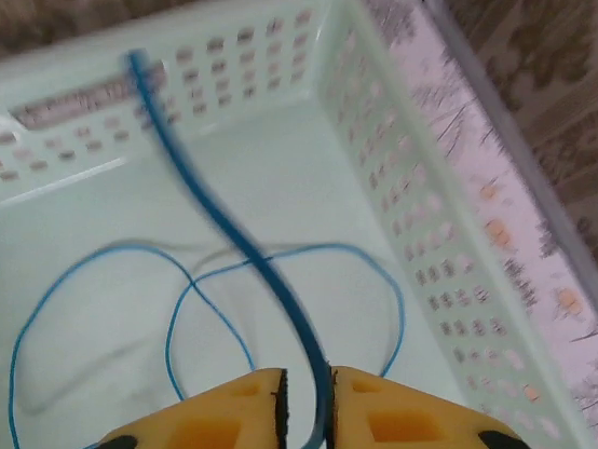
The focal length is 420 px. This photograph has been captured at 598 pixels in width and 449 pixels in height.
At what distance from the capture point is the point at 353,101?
0.226 meters

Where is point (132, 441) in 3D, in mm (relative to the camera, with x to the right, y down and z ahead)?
(-25, 33, 63)

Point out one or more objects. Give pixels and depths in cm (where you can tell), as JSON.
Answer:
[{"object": "blue cable", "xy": [227, 232]}, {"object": "pale green basket", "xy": [383, 109], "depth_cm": 20.2}]

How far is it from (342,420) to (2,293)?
0.223m

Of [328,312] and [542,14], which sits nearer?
[328,312]

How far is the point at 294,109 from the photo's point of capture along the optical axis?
0.259 m

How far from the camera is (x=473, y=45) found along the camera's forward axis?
0.341m

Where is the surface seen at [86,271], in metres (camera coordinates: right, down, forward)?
(-0.115, 0.025, 0.227)

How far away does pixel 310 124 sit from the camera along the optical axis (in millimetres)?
259

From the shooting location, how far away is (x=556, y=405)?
0.533 feet

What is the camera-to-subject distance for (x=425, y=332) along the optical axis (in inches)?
9.31

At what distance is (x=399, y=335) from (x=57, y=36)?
282 mm

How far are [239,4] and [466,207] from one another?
131 mm

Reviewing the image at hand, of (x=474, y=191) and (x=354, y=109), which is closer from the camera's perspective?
(x=354, y=109)

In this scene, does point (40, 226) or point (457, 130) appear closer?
point (40, 226)

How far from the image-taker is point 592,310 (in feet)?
0.833

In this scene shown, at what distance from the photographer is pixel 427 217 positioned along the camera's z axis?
7.95 inches

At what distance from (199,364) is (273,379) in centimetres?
15.3
